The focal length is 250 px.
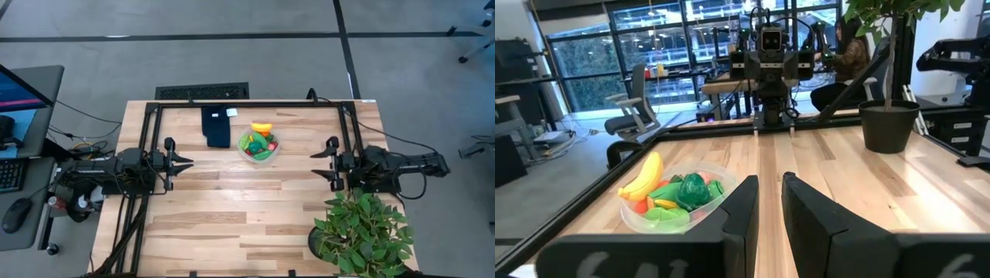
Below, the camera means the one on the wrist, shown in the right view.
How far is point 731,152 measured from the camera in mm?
652

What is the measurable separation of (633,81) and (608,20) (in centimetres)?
228.2

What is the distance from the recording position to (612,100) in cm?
290.3

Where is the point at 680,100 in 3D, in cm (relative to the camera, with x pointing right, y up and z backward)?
(-115.6, 73.4, -447.5)

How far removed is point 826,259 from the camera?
0.061 meters

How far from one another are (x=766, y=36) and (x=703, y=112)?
2.248 meters

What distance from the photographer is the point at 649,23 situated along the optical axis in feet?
13.898

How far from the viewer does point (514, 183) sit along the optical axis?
2660 mm

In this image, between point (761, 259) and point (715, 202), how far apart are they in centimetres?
9.8

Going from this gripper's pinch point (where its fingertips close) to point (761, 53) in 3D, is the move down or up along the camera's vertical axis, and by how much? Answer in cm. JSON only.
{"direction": "up", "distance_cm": 21.9}

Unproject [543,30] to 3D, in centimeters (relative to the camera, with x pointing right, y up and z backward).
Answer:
(-350.6, 193.8, -431.3)

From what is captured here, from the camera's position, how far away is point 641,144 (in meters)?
0.685

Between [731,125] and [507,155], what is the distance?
311.2 cm

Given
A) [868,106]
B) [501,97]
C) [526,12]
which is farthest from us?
[526,12]

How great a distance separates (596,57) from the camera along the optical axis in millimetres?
4430

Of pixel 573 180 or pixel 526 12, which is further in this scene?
pixel 526 12

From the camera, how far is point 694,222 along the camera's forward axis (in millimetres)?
333

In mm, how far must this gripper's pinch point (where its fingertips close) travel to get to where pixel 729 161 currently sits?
488

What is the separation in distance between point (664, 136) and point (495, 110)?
3.253 m

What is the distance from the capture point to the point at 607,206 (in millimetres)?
463

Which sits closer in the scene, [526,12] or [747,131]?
[747,131]

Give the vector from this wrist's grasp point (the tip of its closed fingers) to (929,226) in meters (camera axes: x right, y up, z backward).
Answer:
(0.237, -0.093, -0.222)

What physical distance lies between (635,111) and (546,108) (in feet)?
6.570

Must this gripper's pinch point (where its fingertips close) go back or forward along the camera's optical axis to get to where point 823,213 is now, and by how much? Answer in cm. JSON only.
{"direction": "back", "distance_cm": 4.1}

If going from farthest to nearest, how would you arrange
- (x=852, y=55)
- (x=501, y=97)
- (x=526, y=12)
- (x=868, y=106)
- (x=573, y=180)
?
(x=526, y=12)
(x=501, y=97)
(x=573, y=180)
(x=852, y=55)
(x=868, y=106)

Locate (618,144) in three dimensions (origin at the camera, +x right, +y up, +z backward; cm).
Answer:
(-34.1, -0.8, -67.2)

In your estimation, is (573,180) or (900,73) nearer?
(900,73)
